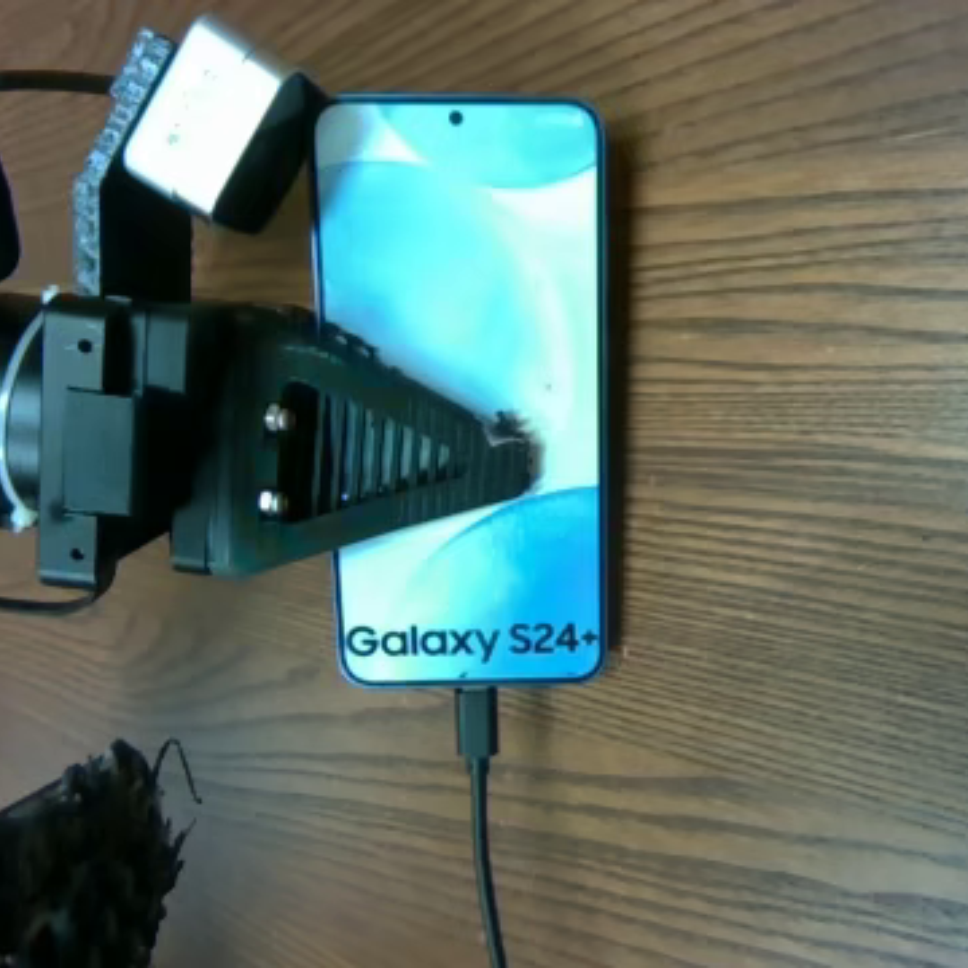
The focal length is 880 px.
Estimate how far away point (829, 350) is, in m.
0.22
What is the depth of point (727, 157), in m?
0.23
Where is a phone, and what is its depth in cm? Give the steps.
Pixel: (455, 192)
Edge pixels: (459, 98), (459, 684)
Size in pixels = 684 - 98 = 586 px
Physical size: about 15.8 cm
Distance = focal length * physical size / size in pixels = 880 * 15.8 / 586 = 23.7 cm
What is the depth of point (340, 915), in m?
0.34
